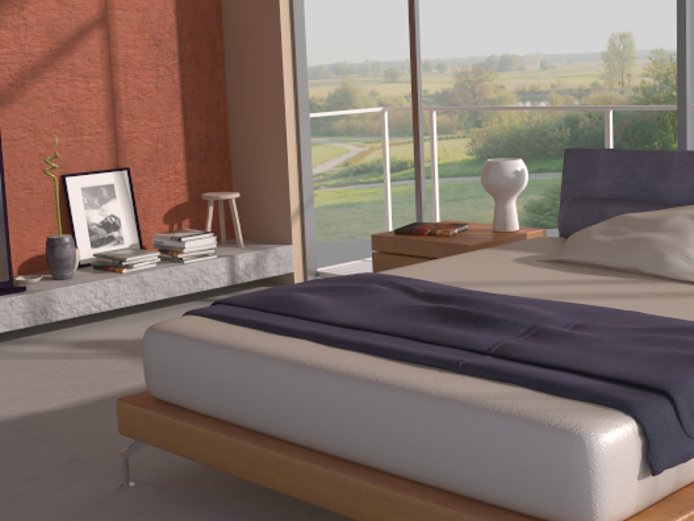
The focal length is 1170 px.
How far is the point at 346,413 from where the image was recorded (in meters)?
3.16

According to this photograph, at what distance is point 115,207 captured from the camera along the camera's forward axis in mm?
7053

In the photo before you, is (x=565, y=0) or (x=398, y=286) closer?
(x=398, y=286)

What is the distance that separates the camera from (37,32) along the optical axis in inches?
262

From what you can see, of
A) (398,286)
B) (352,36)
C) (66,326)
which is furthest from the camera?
(352,36)

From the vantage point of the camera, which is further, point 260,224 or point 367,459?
point 260,224

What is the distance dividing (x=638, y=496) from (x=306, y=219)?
4.82 metres

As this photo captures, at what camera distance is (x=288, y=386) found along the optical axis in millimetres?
3332

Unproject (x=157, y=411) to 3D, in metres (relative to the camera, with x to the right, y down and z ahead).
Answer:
(-0.62, 0.49, 3.80)

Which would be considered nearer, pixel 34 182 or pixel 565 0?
pixel 34 182

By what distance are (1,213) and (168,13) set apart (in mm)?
1868

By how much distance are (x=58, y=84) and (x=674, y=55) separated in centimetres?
1986

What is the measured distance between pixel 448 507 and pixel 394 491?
0.18m

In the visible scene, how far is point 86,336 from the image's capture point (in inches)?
248

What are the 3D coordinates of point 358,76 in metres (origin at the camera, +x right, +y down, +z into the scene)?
(0.23, -3.79, 24.00)

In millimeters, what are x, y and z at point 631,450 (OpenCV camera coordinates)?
(655, 437, 2702)

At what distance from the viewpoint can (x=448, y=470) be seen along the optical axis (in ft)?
9.59

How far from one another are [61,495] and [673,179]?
9.19 feet

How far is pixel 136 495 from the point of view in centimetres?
392

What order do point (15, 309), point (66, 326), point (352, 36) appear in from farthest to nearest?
point (352, 36) > point (66, 326) > point (15, 309)

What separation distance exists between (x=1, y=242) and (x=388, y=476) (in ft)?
11.9

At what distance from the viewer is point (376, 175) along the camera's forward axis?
24.4m

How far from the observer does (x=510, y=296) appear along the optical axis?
3967 mm
